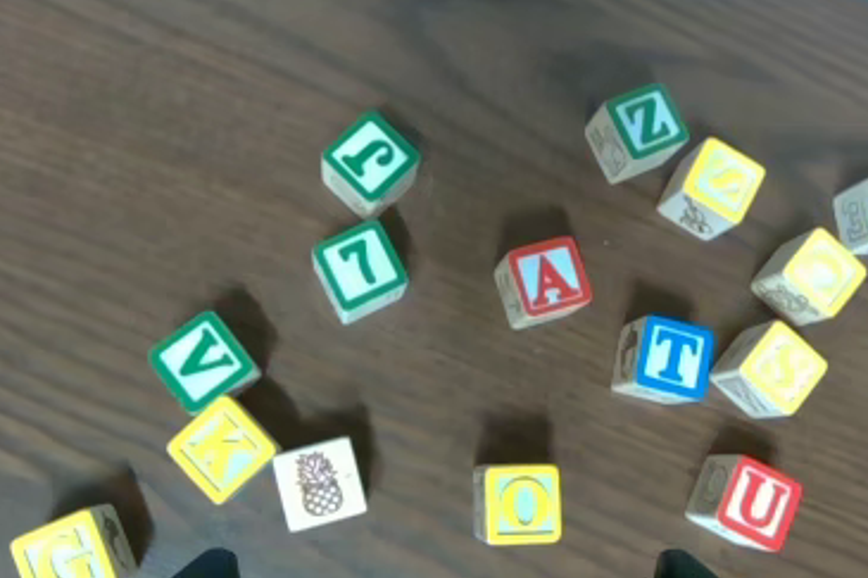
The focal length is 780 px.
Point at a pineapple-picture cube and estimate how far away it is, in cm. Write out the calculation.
Pixel: (315, 472)
Edges: (281, 494), (360, 474)
Size in pixels = √((360 − 281)² + (494 − 474)²) = 81 px
Real size ≈ 3.0 cm
Distance from the camera = focal length × real size ÷ size in pixels = 780 × 3.0 ÷ 81 = 28.9 cm
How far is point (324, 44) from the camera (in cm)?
35.6
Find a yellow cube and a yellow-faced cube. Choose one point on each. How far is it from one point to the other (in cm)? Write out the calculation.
Yellow cube: at (514, 486), depth ≈ 30.3 cm
Yellow-faced cube: at (224, 448), depth ≈ 29.2 cm
Gap in the image plane ≈ 11.2 cm
Depth gap = 30.3 − 29.2 = 1.1 cm
Distance = √(gap in the image plane² + depth gap²) = √(11.2² + 1.1²) = 11.3 cm
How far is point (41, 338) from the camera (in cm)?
31.9
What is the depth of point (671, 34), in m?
0.38
